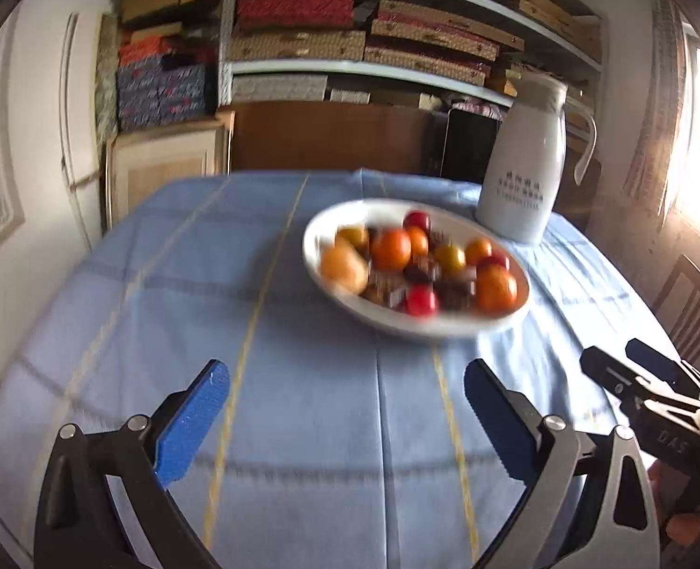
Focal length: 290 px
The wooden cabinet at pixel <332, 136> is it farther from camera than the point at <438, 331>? yep
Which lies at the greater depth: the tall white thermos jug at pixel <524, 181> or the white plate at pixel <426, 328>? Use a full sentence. Of the tall white thermos jug at pixel <524, 181> and the white plate at pixel <426, 328>, the camera is farther from the tall white thermos jug.
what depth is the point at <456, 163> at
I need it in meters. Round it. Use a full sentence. The point at <456, 163> appears at a camera distance of 1.07 meters.
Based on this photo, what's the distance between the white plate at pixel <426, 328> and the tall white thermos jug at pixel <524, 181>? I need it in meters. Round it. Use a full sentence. A straight line from the white plate at pixel <426, 328> to the tall white thermos jug at pixel <524, 181> would be 0.34 meters long.
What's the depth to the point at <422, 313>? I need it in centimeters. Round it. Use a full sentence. In this image, the depth of the point at <422, 313> is roughly 24 centimeters.
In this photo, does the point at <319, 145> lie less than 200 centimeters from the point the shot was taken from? yep
